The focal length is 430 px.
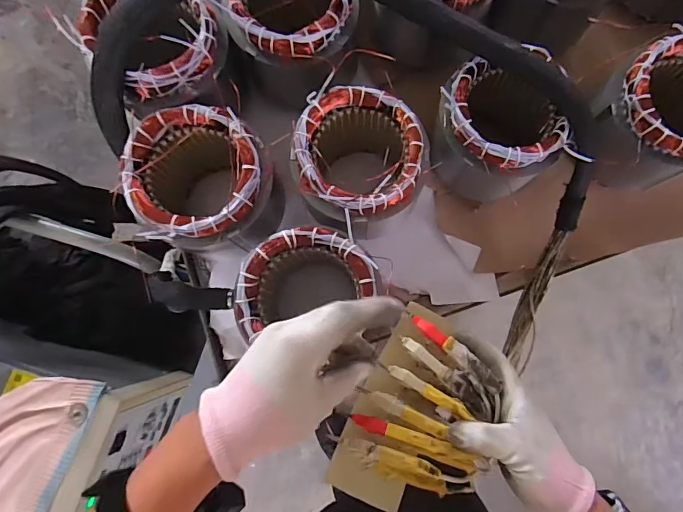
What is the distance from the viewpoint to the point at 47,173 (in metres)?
0.70

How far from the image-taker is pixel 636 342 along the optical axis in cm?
143.4

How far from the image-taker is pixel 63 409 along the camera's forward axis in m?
0.51

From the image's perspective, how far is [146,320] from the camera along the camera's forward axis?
0.75m

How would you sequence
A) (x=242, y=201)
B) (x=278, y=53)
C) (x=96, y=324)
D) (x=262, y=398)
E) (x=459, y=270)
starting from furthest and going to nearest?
(x=96, y=324), (x=459, y=270), (x=278, y=53), (x=242, y=201), (x=262, y=398)

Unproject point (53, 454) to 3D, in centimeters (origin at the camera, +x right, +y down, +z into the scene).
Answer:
(-31.8, 22.2, 50.8)

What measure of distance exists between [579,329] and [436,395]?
1.31 meters

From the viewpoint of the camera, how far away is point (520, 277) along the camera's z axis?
58.1 cm

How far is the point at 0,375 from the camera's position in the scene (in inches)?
20.63

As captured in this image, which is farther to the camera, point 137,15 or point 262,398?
point 137,15

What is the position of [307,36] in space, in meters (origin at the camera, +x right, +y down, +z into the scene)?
(-0.036, -0.244, 0.478)

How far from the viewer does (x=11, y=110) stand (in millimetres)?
1649

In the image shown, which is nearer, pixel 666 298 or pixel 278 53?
pixel 278 53

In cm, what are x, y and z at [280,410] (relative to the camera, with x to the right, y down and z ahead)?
(-4.0, 10.5, 29.5)

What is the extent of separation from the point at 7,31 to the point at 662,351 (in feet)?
8.68

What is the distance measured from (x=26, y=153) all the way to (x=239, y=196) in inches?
61.77

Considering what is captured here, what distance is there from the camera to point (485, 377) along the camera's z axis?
0.37 metres

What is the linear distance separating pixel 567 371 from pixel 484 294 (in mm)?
1050

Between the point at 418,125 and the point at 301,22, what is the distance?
18.5 cm

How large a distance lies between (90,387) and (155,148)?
11.07 inches

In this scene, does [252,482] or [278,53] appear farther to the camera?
[252,482]

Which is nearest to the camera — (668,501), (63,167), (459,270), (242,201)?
(242,201)

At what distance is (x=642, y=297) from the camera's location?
1.47 meters
